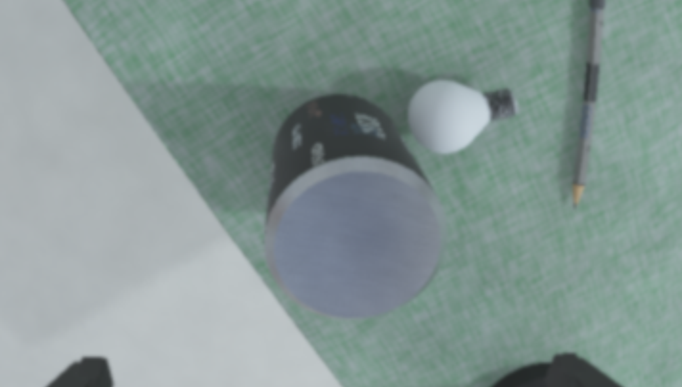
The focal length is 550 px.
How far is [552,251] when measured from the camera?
0.353m

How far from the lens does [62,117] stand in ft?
3.447

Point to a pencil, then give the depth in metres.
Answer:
[589,89], 0.300 metres

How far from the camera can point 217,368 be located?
134.8 centimetres

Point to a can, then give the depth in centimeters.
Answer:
(349, 211), 20.7 centimeters

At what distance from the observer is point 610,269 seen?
36.3cm

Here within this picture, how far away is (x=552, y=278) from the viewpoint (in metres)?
0.362

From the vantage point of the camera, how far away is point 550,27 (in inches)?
11.51

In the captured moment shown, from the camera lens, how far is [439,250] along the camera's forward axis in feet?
0.710

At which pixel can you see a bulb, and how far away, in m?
[454,113], 0.270 m

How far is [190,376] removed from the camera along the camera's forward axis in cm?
135.3
